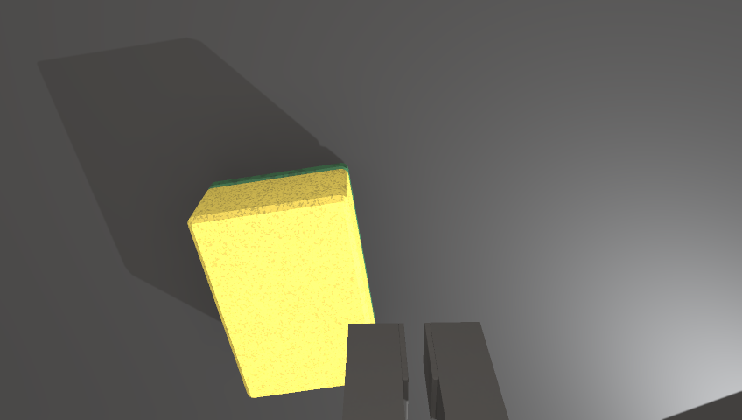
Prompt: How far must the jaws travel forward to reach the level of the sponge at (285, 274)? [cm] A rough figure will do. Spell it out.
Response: Five centimetres

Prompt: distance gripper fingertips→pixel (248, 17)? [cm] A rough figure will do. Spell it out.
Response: Thirteen centimetres

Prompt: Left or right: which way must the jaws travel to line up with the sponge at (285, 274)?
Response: Left

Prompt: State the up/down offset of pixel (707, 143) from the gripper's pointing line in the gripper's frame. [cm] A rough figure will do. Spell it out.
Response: Up: three centimetres

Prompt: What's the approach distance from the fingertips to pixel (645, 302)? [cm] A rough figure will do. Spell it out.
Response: Nine centimetres

